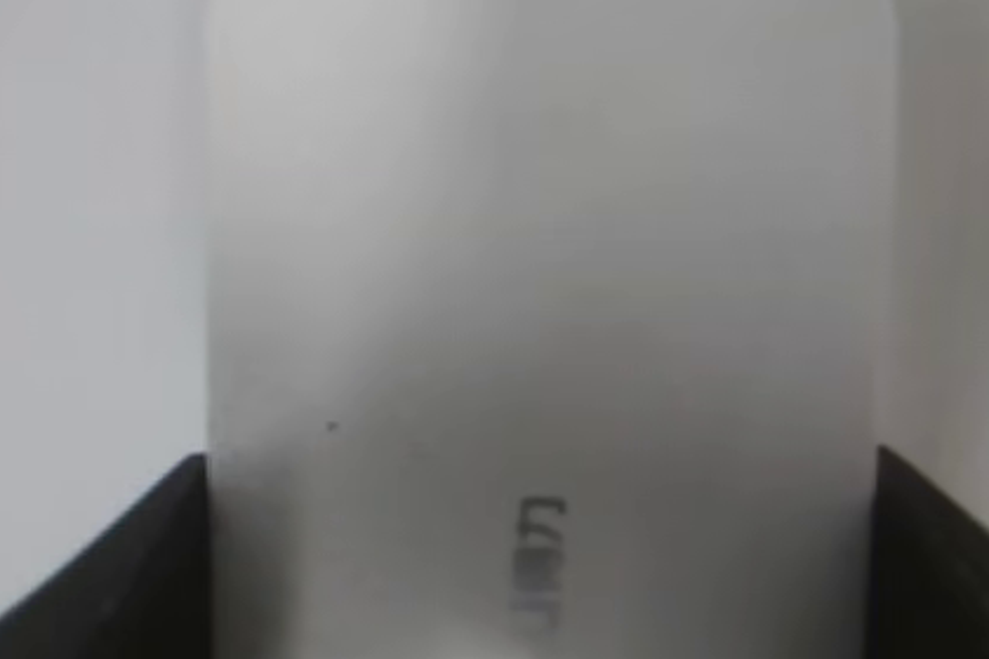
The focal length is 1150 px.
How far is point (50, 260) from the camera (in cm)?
20.4
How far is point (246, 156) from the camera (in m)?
0.103
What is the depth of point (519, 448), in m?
0.105
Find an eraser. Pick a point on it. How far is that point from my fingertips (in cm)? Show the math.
Where the fingertips would meet: pixel (533, 526), depth ≈ 12.1 cm
Eraser: pixel (540, 234), depth ≈ 10.3 cm
Ahead = object depth − fingertip depth = 10.3 − 12.1 = -1.8 cm
Right of the fingertips ≈ 0.1 cm
Down from the fingertips ≈ -3.0 cm
Total distance = √(ahead² + right² + down²) = √((-1.8)² + 0.1² + (-3.0)²) = 3.5 cm
